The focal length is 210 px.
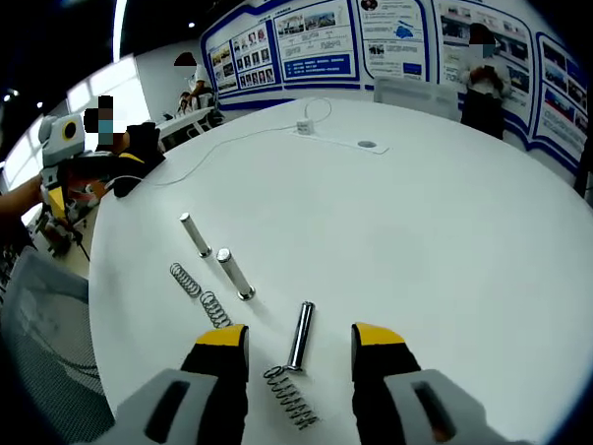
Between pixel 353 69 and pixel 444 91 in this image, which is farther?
pixel 353 69

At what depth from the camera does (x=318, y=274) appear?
0.622ft

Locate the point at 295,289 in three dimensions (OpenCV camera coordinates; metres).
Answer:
(-0.001, 0.061, 0.180)

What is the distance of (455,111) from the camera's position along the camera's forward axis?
0.67 metres

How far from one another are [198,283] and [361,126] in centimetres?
54.2

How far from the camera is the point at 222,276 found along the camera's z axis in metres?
0.20

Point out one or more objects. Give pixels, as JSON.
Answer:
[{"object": "wall boards", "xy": [323, 34]}]

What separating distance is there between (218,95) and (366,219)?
4.85 m

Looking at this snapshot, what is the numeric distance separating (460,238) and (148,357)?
1.189ft

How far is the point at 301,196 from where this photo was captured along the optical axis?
0.947ft

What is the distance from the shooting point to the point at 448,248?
0.598 feet

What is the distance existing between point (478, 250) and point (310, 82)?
8.891ft

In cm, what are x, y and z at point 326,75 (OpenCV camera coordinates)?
(34.4, -173.1, 197.3)

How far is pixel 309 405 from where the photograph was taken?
0.337 ft

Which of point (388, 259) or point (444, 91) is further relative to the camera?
point (444, 91)

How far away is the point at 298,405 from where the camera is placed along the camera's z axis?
0.338 feet

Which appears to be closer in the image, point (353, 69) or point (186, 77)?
point (353, 69)

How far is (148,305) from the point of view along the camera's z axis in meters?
0.18
